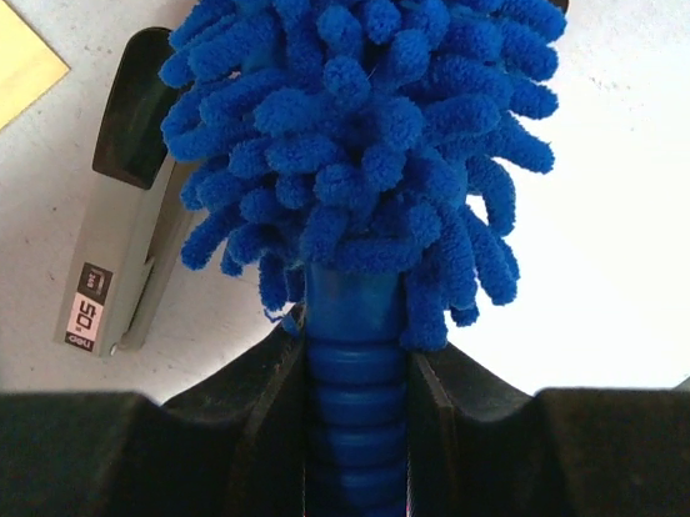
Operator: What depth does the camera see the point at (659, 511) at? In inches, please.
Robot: 1.2
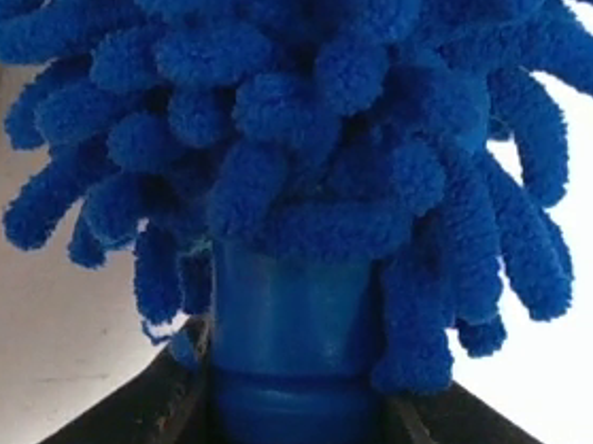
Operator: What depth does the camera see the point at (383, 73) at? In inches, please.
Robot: 3.9
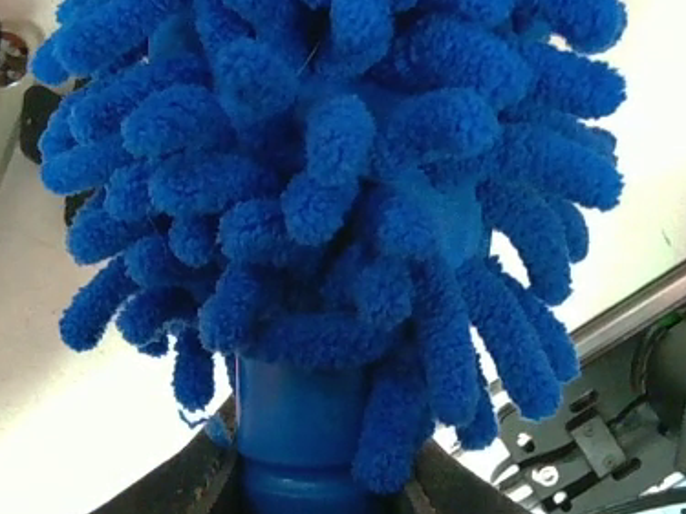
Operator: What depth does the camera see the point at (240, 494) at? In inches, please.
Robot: 4.1
